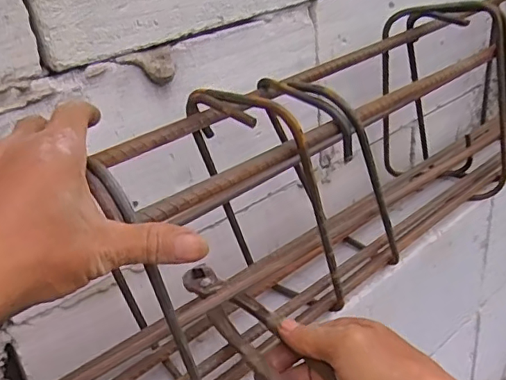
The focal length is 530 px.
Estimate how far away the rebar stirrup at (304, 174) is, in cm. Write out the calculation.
Endpoints: (185, 111), (340, 283)
Physical span ≈ 20.1 cm
Span in pixels = √((340 - 185)² + (283 - 111)²) = 232 px
Distance from the camera = focal length × physical span / span in pixels = 530 × 20.1 / 232 = 45.9 cm
